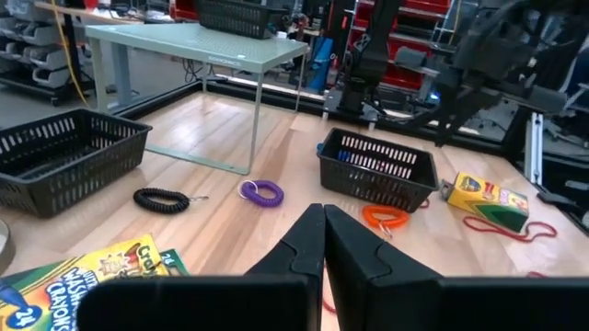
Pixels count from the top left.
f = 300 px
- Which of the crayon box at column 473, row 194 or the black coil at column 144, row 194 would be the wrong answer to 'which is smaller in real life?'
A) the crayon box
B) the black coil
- A
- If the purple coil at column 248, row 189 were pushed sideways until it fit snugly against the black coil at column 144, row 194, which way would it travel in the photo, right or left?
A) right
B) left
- B
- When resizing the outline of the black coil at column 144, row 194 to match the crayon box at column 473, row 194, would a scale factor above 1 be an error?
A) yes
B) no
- B
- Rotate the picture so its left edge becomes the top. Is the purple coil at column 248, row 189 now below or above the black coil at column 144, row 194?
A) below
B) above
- A
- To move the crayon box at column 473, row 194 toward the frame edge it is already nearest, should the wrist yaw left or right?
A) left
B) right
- A
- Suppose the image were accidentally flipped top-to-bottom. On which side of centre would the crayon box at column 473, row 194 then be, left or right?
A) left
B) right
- B
